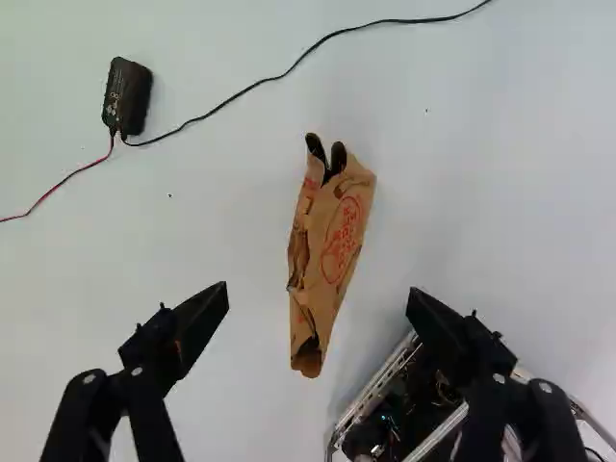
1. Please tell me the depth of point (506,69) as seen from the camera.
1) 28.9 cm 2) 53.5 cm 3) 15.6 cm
2
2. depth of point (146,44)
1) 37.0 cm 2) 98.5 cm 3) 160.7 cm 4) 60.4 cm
4
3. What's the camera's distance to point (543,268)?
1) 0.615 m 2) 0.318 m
1
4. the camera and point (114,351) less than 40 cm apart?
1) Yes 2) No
2
